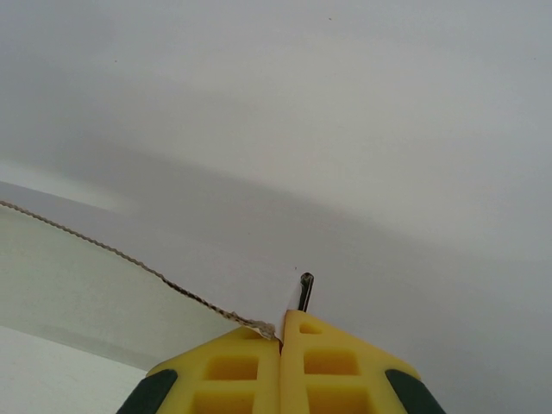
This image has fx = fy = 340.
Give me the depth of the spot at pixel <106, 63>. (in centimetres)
31.4 centimetres
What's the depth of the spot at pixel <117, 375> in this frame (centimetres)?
19.3 centimetres
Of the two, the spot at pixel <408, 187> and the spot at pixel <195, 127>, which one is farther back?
the spot at pixel <195, 127>
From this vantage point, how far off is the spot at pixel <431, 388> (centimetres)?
17.8 centimetres
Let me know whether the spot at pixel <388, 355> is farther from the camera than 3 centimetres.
yes
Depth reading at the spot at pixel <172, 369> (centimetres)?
6.5 centimetres
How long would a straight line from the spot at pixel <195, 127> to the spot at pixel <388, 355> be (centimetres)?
24.0 centimetres
